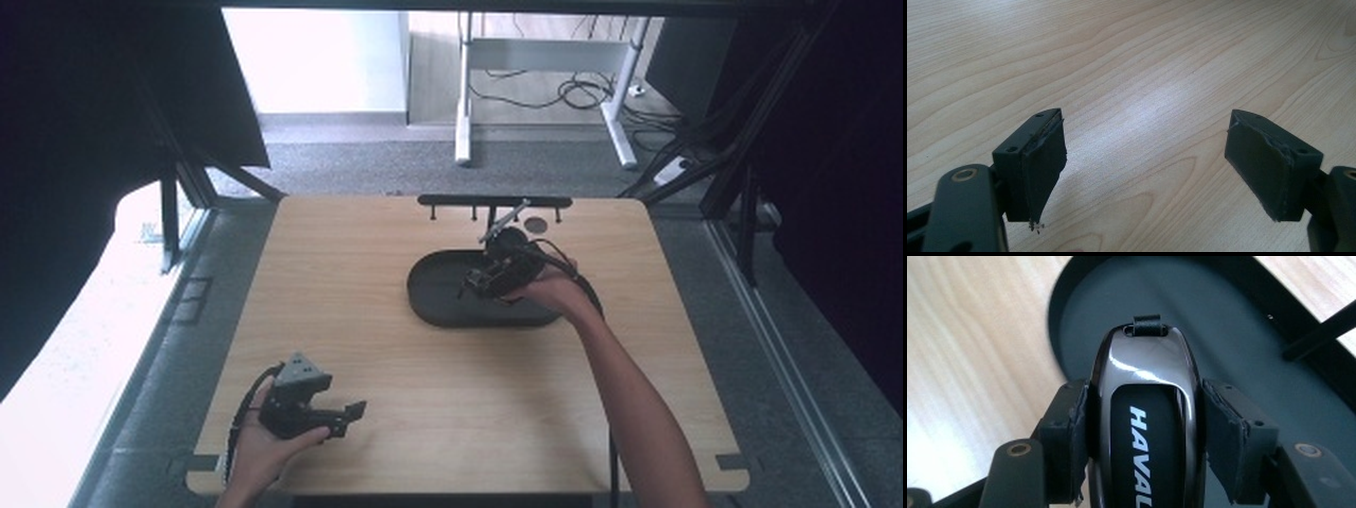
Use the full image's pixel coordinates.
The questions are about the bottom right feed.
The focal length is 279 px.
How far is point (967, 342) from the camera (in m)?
0.219
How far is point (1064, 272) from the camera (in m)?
0.211
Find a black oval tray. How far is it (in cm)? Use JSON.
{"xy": [1260, 345], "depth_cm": 20.3}
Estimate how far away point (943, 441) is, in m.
0.201
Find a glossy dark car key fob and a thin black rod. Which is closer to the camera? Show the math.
Glossy dark car key fob: at (1146, 422), depth ≈ 8.3 cm
Thin black rod: at (1341, 318), depth ≈ 14.7 cm
Depths: 8.3 < 14.7
Closer to the camera: glossy dark car key fob
